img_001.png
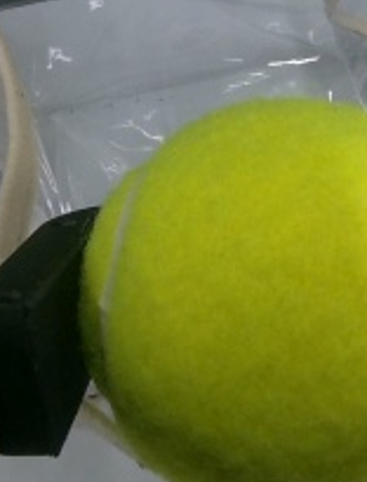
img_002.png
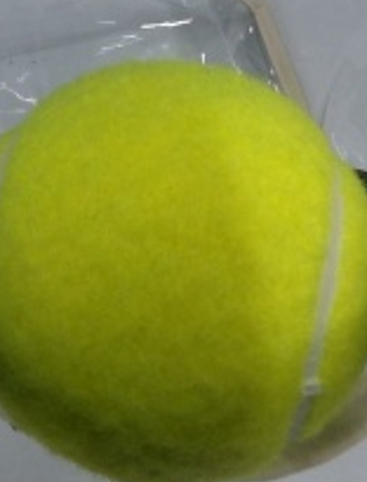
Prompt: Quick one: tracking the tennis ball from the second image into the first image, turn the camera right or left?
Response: Right

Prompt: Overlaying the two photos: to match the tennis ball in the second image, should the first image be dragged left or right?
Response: Left

